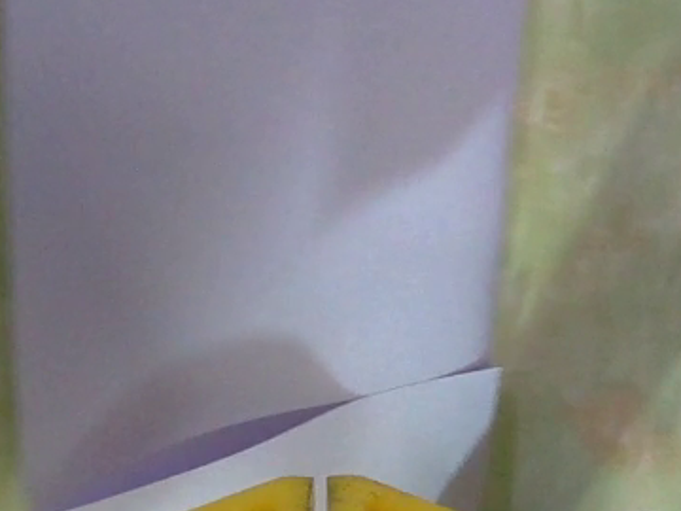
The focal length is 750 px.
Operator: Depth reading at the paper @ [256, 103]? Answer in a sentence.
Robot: From the lens, the paper @ [256, 103] is about 111 mm away.
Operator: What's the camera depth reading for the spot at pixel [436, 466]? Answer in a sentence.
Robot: The spot at pixel [436, 466] sits 153 mm from the camera.
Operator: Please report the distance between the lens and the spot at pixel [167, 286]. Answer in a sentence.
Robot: The spot at pixel [167, 286] appears at a camera distance of 105 mm.
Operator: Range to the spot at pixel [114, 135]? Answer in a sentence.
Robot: From the viewpoint of this photo, the spot at pixel [114, 135] is 96 mm away.
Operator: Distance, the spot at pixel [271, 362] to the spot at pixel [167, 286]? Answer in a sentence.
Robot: A string stretched from the spot at pixel [271, 362] to the spot at pixel [167, 286] would measure 24 mm.
